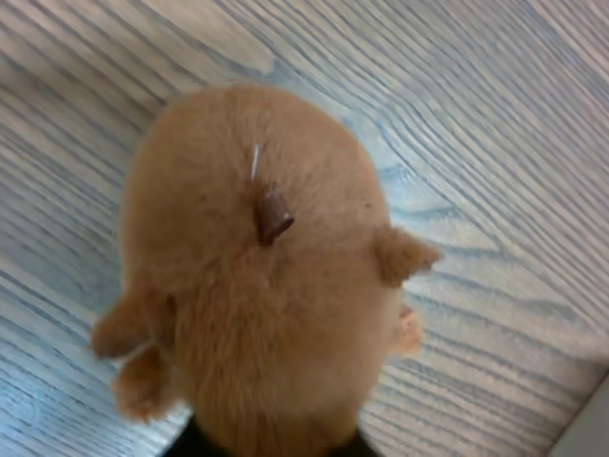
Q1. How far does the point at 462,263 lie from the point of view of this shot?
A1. Somewhere near 19.2 centimeters.

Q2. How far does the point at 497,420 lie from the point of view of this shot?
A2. Somewhere near 20.6 centimeters.

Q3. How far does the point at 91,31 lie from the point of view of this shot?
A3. Somewhere near 14.5 centimeters.

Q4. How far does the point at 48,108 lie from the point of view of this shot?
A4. Somewhere near 14.4 centimeters.

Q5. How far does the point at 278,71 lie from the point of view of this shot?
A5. Somewhere near 16.3 centimeters.

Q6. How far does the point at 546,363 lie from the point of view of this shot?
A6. Somewhere near 20.9 centimeters.

